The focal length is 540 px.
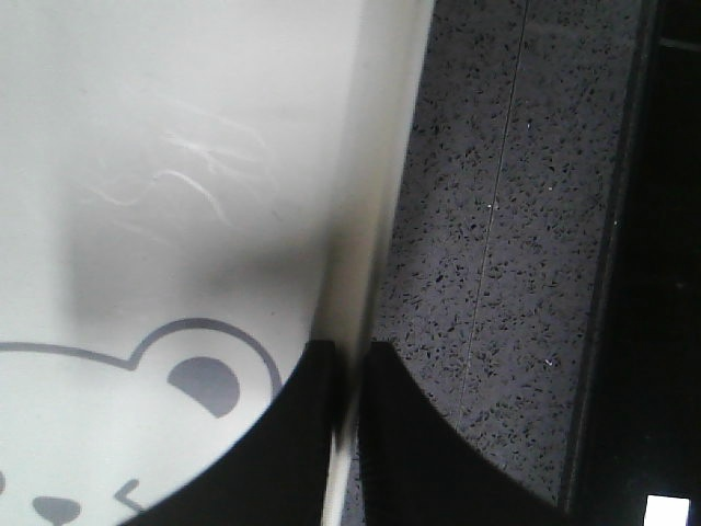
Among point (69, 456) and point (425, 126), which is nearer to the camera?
point (69, 456)

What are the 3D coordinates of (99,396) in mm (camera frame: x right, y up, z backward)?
(-67, -40, -144)

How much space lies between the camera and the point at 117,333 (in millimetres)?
143

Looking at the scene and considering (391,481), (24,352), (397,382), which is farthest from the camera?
(24,352)

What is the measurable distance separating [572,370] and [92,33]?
0.771 ft

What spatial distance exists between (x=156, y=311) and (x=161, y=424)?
3.1cm

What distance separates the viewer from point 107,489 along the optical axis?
146mm

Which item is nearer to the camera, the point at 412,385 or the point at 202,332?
the point at 412,385

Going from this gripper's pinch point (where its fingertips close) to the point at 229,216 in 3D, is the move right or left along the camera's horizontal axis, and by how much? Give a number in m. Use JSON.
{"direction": "left", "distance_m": 0.032}

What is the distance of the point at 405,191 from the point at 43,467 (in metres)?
0.172

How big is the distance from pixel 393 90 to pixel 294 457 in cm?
9.9

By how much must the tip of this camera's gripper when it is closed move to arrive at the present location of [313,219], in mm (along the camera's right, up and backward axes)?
(-10, 36, -21)

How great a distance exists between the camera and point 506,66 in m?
0.248

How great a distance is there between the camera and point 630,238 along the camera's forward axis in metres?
0.250

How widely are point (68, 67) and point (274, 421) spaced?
0.327 feet

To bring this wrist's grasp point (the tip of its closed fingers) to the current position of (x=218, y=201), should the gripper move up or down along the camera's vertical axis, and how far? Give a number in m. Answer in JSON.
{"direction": "up", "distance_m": 0.041}

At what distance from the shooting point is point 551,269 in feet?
0.831

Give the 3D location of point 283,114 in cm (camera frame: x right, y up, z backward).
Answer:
(-1.7, 3.2, -13.6)

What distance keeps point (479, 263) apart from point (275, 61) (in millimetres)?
152

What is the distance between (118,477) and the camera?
0.146 m

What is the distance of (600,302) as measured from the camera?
0.254 metres

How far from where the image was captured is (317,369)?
0.100 metres

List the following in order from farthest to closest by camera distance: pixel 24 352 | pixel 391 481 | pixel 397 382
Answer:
pixel 24 352
pixel 397 382
pixel 391 481

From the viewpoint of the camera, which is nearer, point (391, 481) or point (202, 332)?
point (391, 481)

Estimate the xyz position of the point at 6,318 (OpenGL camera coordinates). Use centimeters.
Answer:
(-8.9, -1.9, -14.0)

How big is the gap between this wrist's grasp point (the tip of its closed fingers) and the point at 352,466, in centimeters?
15.3

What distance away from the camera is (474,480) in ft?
0.224
